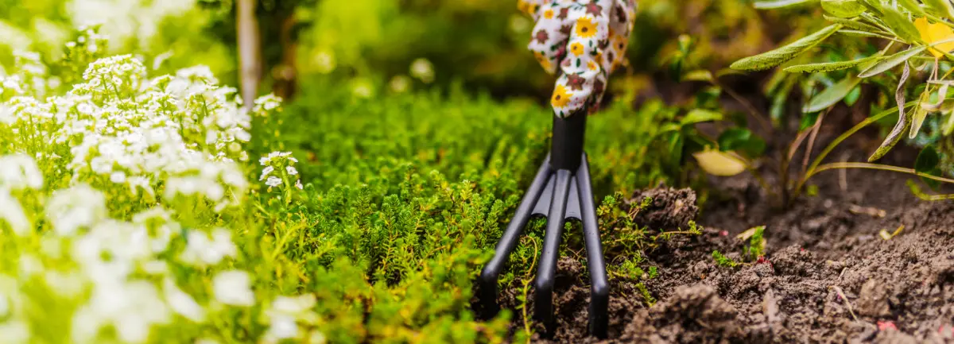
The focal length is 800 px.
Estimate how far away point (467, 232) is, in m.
0.51
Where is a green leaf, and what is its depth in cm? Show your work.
Pixel: (785, 51)
Opposite edges: (731, 67), (840, 28)
Size in the image = sqrt((840 - 731)**2 + (67 - 28)**2) = 116 px
True size ~ 7.7 cm
Distance from the camera = focal length * true size / size in the image = 800 * 7.7 / 116 = 53.1 cm
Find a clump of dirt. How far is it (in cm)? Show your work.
Pixel: (665, 206)
Opposite edges: (626, 205), (698, 208)
Size in the image = sqrt((698 - 626)**2 + (208 - 205)**2) = 72 px
True size ~ 5.1 cm
Distance from the camera = focal length * true size / size in the image = 800 * 5.1 / 72 = 56.7 cm
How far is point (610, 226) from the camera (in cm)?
55.2
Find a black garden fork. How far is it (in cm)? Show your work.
Pixel: (558, 206)
Opposite edges: (547, 333), (572, 115)
Size in the image = sqrt((572 - 547)**2 + (333 - 115)**2) = 219 px
True size ~ 14.3 cm
Distance from the camera = focal length * true size / size in the image = 800 * 14.3 / 219 = 52.2 cm
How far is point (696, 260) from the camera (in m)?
0.56
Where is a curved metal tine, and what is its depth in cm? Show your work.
Pixel: (593, 256)
Opposite edges: (583, 154), (603, 338)
Size in the image = sqrt((603 - 583)**2 + (338 - 154)**2) = 185 px
True size ~ 10.9 cm
Distance from the camera = focal length * true size / size in the image = 800 * 10.9 / 185 = 47.1 cm
